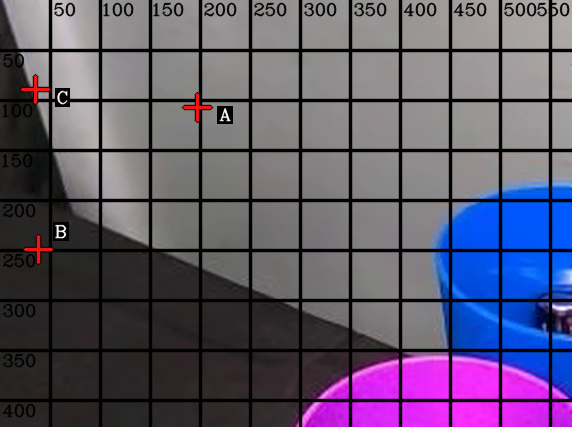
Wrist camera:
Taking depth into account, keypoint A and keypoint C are 21.0 cm apart.
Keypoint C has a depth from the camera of 98.5 cm.
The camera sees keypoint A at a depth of 89.5 cm.
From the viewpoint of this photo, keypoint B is 52.9 cm away.
